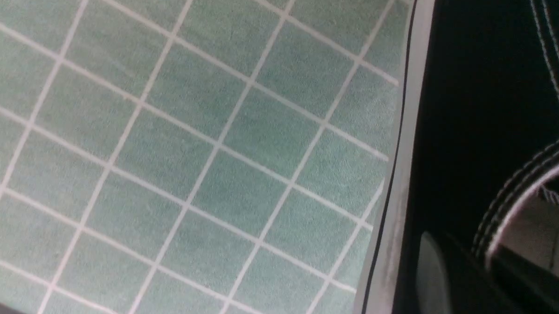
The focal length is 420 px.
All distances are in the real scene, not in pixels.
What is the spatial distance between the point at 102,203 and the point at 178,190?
4.4 centimetres

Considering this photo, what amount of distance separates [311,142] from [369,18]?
76 mm

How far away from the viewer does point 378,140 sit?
0.806 feet

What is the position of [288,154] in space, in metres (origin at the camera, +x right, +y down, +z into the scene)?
(0.005, -0.001, 0.245)

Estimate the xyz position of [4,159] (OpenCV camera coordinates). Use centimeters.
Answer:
(-15.4, 0.1, 24.0)

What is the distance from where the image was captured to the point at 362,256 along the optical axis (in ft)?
0.830

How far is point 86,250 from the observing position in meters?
0.247

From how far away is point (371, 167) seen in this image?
0.812 ft

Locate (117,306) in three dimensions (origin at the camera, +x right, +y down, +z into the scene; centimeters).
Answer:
(-9.6, 8.9, 25.1)

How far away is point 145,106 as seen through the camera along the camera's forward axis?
9.41 inches

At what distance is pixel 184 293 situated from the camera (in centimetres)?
25.2

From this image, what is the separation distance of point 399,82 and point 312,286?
131 mm

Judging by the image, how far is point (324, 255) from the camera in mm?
253

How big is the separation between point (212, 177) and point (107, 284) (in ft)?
0.292

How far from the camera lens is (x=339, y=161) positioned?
24.6 centimetres

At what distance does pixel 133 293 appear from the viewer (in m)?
0.251

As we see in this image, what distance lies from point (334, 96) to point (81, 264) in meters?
0.176
